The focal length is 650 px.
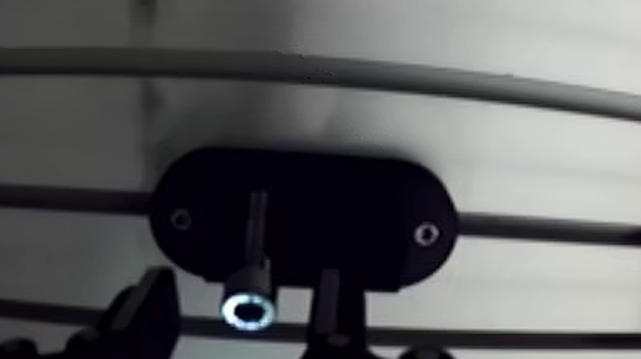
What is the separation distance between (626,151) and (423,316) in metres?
0.099

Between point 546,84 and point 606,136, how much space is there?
2.9cm

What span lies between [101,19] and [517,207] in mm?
157

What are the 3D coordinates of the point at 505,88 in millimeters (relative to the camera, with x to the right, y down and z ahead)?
(63, -32, 214)

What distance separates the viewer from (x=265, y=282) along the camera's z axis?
6.84 inches

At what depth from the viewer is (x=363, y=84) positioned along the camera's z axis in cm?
21.1

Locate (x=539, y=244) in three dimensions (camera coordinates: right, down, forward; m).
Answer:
(0.082, 0.023, 0.230)

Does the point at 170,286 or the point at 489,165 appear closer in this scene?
the point at 170,286

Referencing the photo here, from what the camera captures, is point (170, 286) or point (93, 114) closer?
point (170, 286)

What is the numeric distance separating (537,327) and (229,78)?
153mm

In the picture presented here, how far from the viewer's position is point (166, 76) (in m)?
0.205

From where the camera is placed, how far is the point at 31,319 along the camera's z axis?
0.788ft

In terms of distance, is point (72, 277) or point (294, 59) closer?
point (294, 59)

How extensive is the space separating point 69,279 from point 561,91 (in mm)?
194

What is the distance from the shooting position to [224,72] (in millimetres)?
209

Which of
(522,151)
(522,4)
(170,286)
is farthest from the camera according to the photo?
(522,151)

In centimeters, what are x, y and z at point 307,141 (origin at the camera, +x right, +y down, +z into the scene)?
(-0.4, -1.2, 21.4)

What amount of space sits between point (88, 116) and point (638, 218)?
0.205 meters

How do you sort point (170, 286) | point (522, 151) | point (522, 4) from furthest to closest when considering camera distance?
point (522, 151)
point (522, 4)
point (170, 286)

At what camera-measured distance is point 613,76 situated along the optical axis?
0.672ft

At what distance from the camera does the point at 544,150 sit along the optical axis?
0.216 metres

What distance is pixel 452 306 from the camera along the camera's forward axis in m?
0.238

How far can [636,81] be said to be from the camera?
205mm
